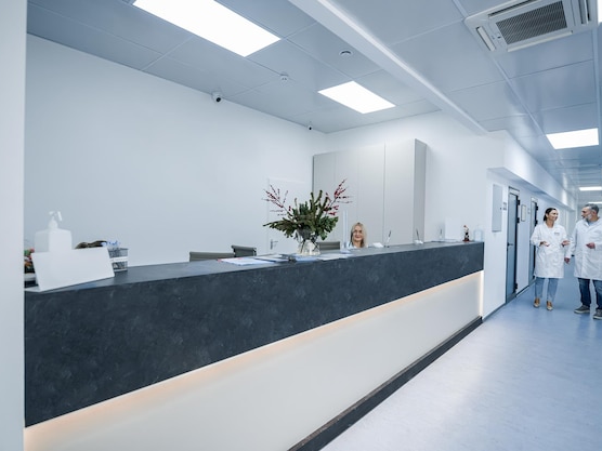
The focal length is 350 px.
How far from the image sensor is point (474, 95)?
3.87 m

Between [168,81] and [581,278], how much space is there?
6.84 meters

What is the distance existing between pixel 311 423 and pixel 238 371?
758mm

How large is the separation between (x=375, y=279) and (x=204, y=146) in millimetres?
3046

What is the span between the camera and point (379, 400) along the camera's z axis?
9.09ft

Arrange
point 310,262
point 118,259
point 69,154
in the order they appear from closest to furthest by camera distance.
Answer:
1. point 118,259
2. point 310,262
3. point 69,154

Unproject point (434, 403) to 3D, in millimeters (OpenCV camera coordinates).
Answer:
(1054, 1410, 2785)

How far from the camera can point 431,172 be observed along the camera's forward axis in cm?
544

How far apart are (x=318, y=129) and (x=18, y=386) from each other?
5.77 m

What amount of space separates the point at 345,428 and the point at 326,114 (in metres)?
4.25

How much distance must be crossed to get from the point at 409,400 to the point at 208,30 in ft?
11.6

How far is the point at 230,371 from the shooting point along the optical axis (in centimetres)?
173

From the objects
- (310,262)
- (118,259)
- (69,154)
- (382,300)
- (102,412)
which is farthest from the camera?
(69,154)

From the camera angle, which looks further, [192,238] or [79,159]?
[192,238]

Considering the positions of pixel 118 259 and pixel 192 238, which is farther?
pixel 192 238

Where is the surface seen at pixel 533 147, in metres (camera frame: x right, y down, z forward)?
(4.07, -1.37, 6.22)

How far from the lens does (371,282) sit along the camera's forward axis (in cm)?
261

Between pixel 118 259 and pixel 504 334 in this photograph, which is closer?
pixel 118 259

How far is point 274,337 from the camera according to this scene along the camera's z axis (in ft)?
6.08

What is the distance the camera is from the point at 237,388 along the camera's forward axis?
1764 mm

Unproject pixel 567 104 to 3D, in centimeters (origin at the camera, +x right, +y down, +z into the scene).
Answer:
(312, -142, 415)

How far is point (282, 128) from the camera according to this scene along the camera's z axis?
18.6 ft

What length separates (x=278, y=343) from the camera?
198cm
